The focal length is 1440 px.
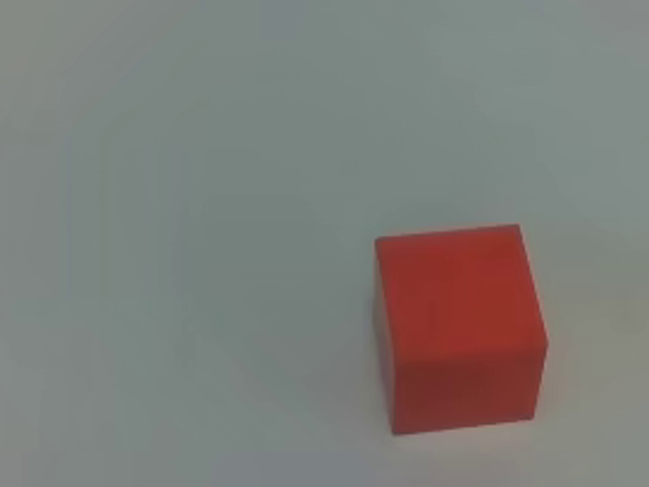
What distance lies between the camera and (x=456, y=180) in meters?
0.44

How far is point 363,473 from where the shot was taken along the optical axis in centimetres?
37.0

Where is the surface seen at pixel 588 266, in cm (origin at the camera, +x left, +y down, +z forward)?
(-7.6, 0.7, 41.4)

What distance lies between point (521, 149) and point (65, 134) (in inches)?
5.55

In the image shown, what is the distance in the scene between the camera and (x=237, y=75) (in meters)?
0.47

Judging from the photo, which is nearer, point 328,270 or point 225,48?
point 328,270

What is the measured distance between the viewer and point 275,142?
17.69 inches

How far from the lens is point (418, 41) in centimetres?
47.9

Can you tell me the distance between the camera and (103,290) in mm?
411

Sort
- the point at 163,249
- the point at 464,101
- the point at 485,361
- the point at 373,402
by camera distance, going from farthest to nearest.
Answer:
1. the point at 464,101
2. the point at 163,249
3. the point at 373,402
4. the point at 485,361

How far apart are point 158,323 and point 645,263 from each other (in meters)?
0.14

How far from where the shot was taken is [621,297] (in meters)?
0.41

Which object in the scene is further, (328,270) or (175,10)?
(175,10)

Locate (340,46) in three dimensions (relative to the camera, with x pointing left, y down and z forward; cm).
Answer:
(-0.5, -6.5, 47.8)

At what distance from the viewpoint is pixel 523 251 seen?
36.3cm

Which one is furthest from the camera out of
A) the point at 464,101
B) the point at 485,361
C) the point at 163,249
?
the point at 464,101

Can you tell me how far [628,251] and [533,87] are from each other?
0.07 meters

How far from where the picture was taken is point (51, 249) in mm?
422

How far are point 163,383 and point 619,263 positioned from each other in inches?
5.29

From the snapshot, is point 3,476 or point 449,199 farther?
point 449,199

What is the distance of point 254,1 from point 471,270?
170 millimetres

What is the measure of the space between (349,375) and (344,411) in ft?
0.04

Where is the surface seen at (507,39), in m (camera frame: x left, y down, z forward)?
(-0.060, -0.067, 0.478)
